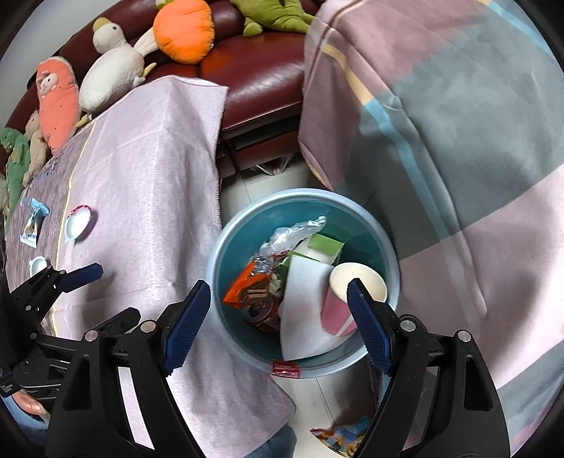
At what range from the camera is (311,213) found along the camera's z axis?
30.6cm

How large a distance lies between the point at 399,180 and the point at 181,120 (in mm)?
368

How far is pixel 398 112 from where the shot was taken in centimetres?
15.2

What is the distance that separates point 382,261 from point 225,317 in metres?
0.206

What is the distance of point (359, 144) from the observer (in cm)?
22.3

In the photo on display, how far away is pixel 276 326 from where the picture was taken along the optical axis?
30.0 centimetres

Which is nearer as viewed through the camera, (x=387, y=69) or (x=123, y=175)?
(x=387, y=69)

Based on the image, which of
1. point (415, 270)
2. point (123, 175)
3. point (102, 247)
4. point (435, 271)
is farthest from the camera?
point (123, 175)

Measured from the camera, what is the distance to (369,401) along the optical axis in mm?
462

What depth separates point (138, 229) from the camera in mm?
219

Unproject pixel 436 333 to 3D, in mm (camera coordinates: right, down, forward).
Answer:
(150, 101, 147)

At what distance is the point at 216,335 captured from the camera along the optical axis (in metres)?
0.248

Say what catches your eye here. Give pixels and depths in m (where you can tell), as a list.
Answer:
- pink paper cup (338, 306)
- blue trash bin (225, 246): 0.271 m
- orange wrapper (243, 285): 0.256 m
- green box (325, 244): 0.356 m
- small packet (34, 223)
- dark red sofa (254, 81): 0.445 m

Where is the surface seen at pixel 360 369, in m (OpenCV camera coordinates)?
(0.244, 0.427, 0.514)

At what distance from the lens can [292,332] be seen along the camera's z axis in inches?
9.91

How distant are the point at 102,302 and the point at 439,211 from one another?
0.354 metres

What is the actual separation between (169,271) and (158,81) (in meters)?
0.456

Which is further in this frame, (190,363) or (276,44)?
(276,44)
